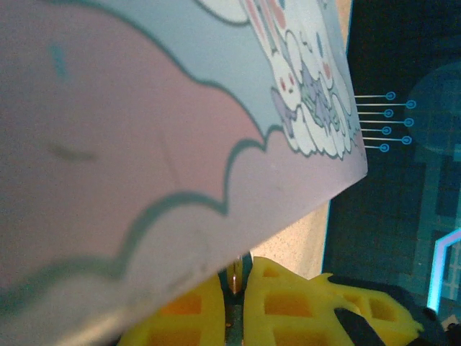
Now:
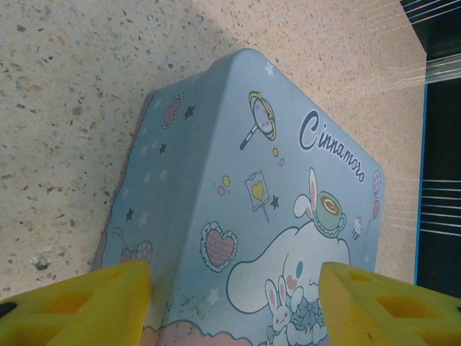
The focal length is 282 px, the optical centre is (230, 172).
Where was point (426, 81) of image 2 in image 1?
out of view
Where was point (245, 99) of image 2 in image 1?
out of view
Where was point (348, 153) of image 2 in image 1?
out of view
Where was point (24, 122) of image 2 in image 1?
out of view
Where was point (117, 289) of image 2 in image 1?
on the gripper
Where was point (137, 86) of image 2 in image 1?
out of view
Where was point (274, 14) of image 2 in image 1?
out of view
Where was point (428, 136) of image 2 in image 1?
[350, 51]
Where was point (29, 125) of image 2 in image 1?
out of view
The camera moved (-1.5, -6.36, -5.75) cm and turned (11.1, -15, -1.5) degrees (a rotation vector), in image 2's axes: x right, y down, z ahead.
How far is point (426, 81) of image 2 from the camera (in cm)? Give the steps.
Match in image 1: out of view, so can't triangulate
Depth ≈ 64.6 cm
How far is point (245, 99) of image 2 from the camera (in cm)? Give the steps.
Match in image 1: out of view, so can't triangulate
Depth ≈ 11.0 cm
